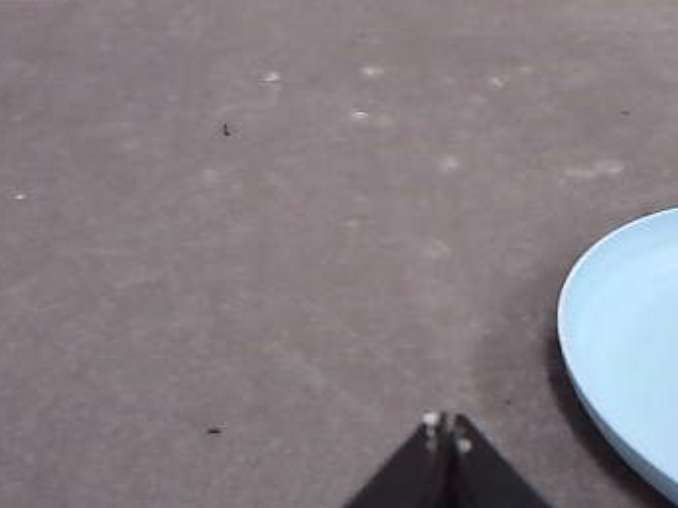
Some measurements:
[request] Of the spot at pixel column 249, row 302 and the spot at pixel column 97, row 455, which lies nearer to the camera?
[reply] The spot at pixel column 97, row 455 is the nearer one.
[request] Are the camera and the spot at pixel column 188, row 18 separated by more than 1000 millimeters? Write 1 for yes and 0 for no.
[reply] 0
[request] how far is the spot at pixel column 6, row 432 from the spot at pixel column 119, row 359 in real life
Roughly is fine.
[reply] Looks like 45 millimeters.
